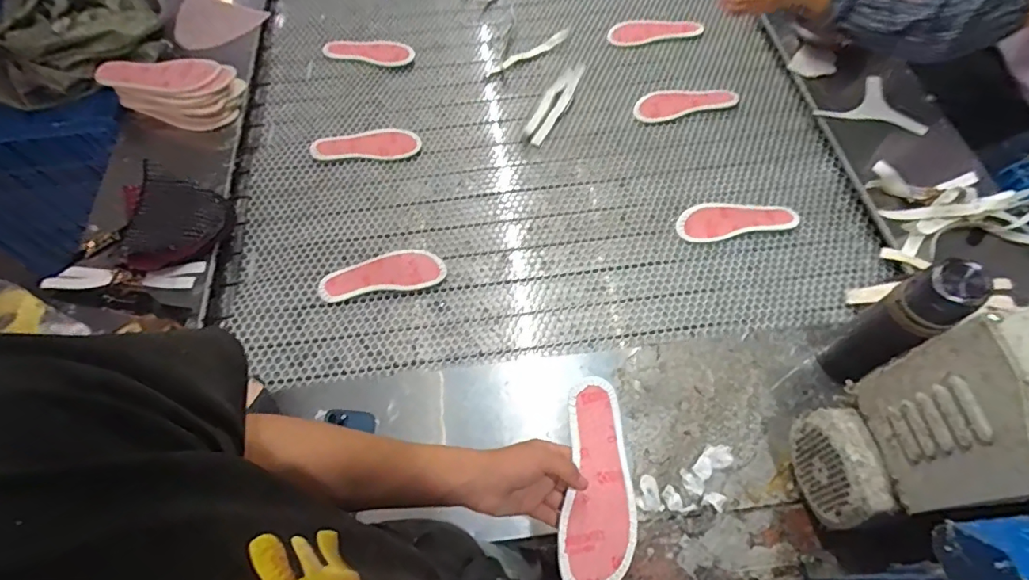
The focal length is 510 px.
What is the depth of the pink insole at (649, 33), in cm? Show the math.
Endpoints: (606, 38), (704, 25)
True size ≈ 23.0 cm
Size in the image = √((704 - 606)² + (38 - 25)²) = 99 px
Distance from the camera = focal length · true size / size in the image = 510 · 23.0 / 99 = 118.5 cm
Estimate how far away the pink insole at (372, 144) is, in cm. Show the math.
Endpoints: (310, 145), (422, 144)
True size ≈ 23.0 cm
Size in the image = √((422 - 310)² + (145 - 144)²) = 112 px
Distance from the camera = focal length · true size / size in the image = 510 · 23.0 / 112 = 104.7 cm
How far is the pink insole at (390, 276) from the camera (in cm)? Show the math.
Endpoints: (318, 285), (445, 265)
True size ≈ 23.1 cm
Size in the image = √((445 - 318)² + (285 - 265)²) = 129 px
Distance from the camera = focal length · true size / size in the image = 510 · 23.1 / 129 = 91.3 cm
